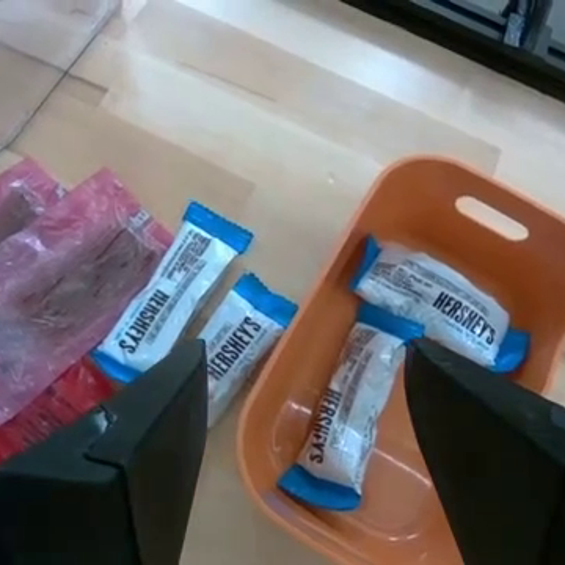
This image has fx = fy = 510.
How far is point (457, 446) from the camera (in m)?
0.085
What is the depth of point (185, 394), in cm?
8.1
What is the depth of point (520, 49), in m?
0.285
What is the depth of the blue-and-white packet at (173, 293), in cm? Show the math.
True span ≈ 8.7 cm
Edge pixels: (118, 378), (223, 218)
Apparent span = √((223 − 118)² + (378 − 218)²) = 191 px
Depth = focal length × true span ÷ apparent span = 510 × 8.7 ÷ 191 = 23.2 cm
